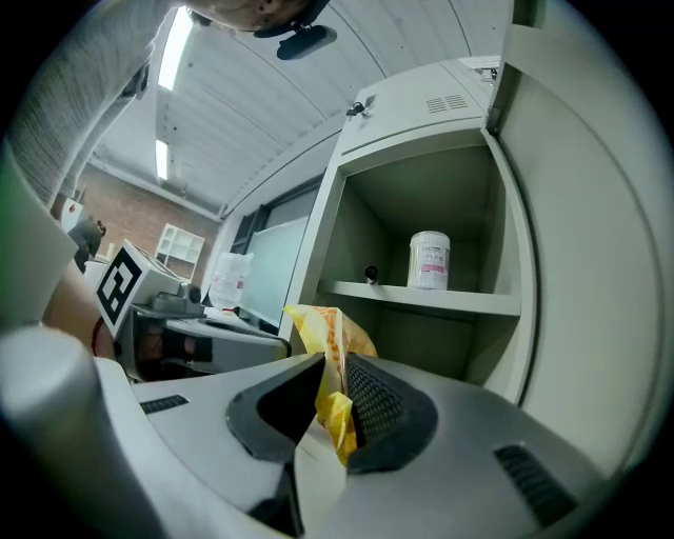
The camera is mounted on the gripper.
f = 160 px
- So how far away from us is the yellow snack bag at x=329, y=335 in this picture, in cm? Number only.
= 11.6
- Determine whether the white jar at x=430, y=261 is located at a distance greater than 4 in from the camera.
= yes
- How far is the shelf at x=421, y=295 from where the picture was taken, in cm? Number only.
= 17.8
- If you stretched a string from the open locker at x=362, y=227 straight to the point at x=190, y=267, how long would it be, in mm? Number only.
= 4782
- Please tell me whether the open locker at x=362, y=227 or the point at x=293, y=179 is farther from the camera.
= point at x=293, y=179
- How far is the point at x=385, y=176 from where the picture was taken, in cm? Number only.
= 29.0
